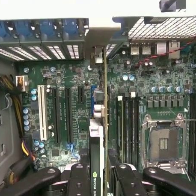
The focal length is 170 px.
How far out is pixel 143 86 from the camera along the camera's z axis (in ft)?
0.91

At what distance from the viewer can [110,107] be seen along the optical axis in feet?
0.90

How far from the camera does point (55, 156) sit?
0.27 m

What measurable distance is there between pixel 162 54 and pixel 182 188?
0.19 m

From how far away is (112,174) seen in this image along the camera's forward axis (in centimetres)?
11.0

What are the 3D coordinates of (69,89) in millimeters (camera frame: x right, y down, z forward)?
(-45, -14, 262)

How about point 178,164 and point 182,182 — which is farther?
point 178,164

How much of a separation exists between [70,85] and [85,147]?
0.342 ft

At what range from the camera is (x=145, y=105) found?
0.921ft

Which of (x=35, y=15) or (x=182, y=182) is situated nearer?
(x=182, y=182)

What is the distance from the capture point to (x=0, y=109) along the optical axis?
0.21 meters

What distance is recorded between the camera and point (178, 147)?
0.29 m

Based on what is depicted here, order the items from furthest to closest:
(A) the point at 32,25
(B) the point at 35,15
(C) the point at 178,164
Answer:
(C) the point at 178,164 > (A) the point at 32,25 > (B) the point at 35,15

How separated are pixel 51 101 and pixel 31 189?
0.636ft

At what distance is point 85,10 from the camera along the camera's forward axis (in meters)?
0.12

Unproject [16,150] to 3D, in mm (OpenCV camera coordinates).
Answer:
(-125, 80, 249)

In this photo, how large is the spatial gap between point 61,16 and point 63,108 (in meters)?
0.17
